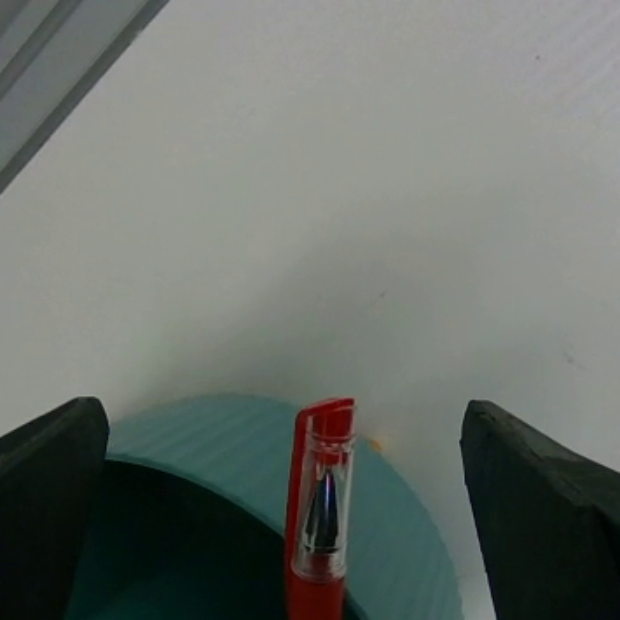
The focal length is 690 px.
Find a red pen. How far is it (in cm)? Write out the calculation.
Location: (320, 486)
Opposite edges: (286, 570), (345, 574)
Span in pixels = sqrt((345 - 286)^2 + (574 - 570)^2) = 59 px
True span: about 1.2 cm
Distance from the camera = focal length * true span / span in pixels = 690 * 1.2 / 59 = 14.0 cm
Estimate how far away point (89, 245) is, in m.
0.260
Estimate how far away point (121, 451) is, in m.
0.156
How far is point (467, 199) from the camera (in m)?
0.213
